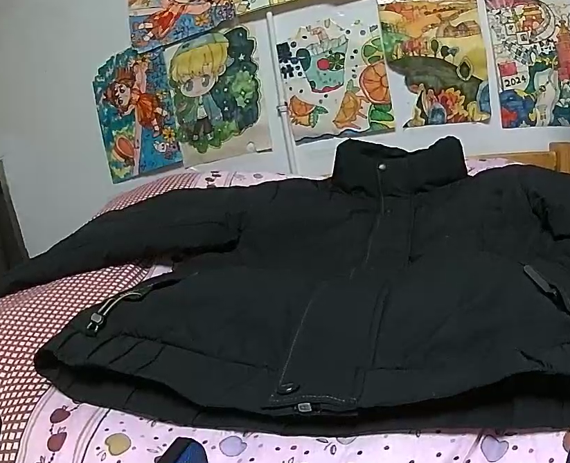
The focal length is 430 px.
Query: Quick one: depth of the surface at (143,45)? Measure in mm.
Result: Estimated at 1115mm.
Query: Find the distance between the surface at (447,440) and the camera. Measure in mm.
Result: The camera is 208mm from the surface at (447,440).
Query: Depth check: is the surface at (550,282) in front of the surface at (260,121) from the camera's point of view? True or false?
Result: True.
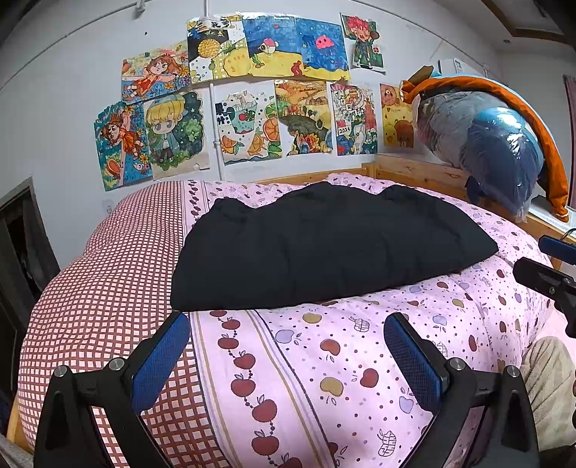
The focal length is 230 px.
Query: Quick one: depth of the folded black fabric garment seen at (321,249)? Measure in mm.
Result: Estimated at 268mm.
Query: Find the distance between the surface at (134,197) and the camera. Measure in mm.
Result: The camera is 509mm from the surface at (134,197).
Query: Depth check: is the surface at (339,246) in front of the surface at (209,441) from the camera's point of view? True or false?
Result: False.
